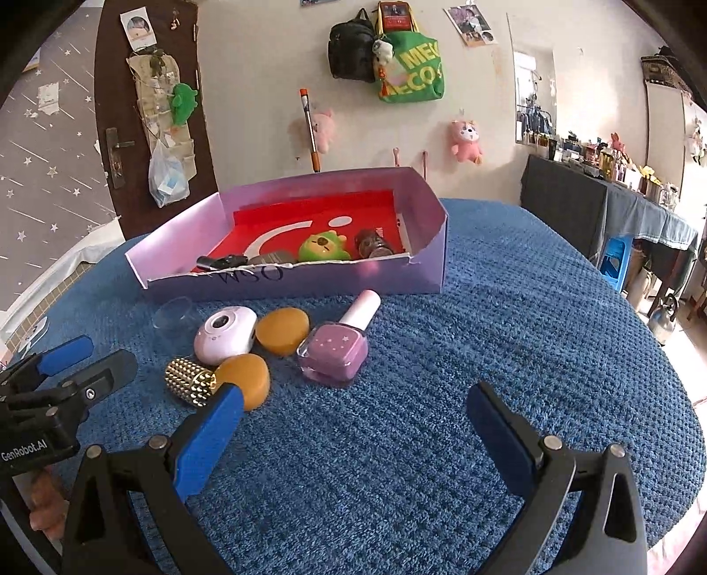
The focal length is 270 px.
depth reading for the gold studded cylinder near <191, 381>: 13.7 cm
viewer distance to the brown jar near <374, 243>: 23.9 cm
the dark side table near <575, 208> depth estimate: 83.6 cm
farther from viewpoint the pink nail polish bottle near <338, 350> vs the shallow purple box near <424, 266>: the shallow purple box
the dark side table near <575, 208> / the pink nail polish bottle near <338, 350> distance: 127.8 cm
the green toy near <323, 248> camera range: 23.6 cm
